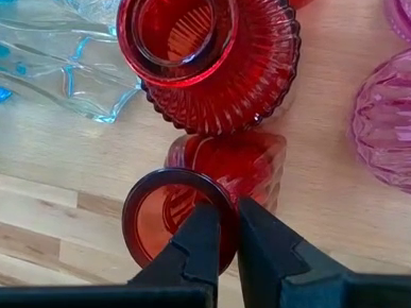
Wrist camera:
- 1.3 inches — is the surface at 252,290 closer than that to the camera? True or false?
- False.
- Compute the depth difference, the surface at 63,134 minus the surface at 369,118. A rough figure will do.
- About 3 inches.
- Estimate the true distance between the surface at 388,91 and the surface at 332,233. A rough figure will do.
- About 4 inches apart.
